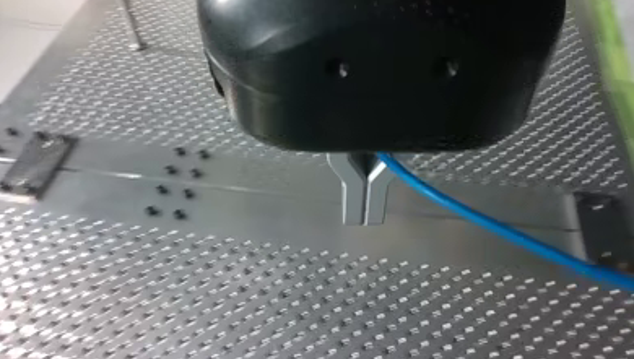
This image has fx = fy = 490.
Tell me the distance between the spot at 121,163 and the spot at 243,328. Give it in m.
Straight line: 0.259 metres.

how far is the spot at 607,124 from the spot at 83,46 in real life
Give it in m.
0.721 metres

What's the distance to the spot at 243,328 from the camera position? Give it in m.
It's 0.446 metres away.

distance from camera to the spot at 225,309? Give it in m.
Estimated at 0.459 metres.

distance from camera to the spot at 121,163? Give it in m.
It's roughly 0.579 metres from the lens.

